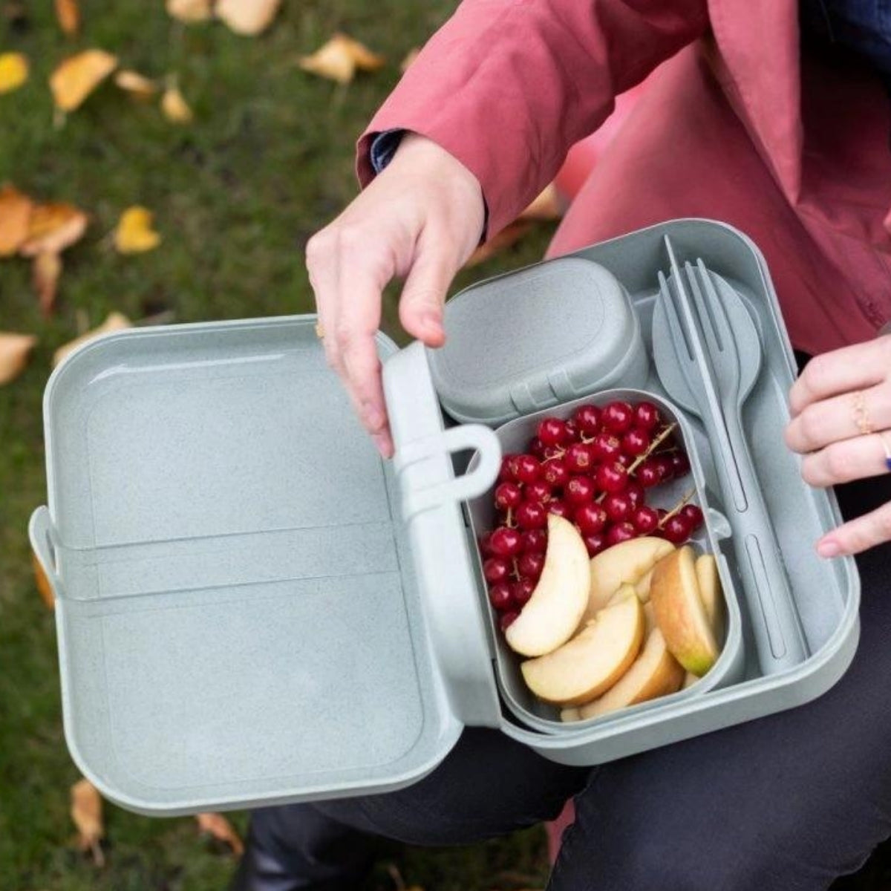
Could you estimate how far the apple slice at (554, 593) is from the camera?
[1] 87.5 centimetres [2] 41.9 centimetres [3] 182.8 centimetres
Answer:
1
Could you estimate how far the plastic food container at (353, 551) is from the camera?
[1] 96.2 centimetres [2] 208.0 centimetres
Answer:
1
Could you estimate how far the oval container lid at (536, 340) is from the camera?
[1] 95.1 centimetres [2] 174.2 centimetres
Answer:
1
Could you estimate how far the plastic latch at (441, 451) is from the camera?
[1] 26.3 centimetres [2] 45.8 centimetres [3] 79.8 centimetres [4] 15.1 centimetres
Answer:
3
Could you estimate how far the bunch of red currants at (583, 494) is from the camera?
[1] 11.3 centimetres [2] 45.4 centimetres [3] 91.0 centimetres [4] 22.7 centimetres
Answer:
3
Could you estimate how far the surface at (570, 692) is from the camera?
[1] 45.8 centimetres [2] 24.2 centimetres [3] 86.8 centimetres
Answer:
3
